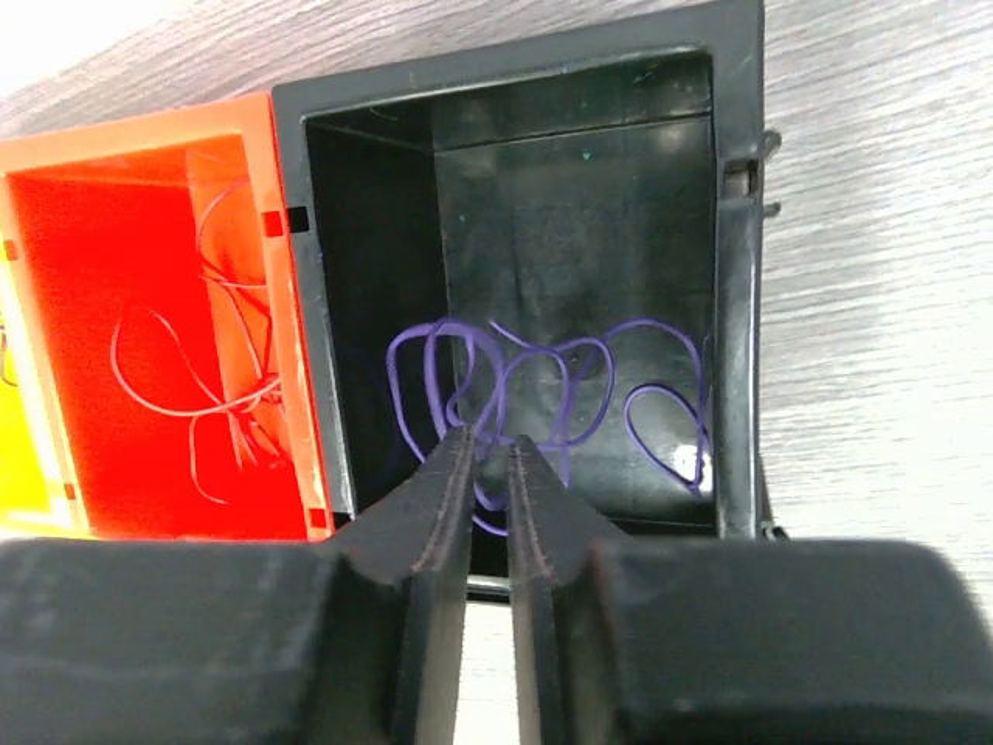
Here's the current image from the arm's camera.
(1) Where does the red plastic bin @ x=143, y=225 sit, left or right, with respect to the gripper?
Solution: The red plastic bin @ x=143, y=225? left.
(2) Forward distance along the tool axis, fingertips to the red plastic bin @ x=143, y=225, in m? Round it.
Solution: Something like 0.12 m.
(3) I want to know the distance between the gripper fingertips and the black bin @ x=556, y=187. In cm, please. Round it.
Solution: approx 11 cm
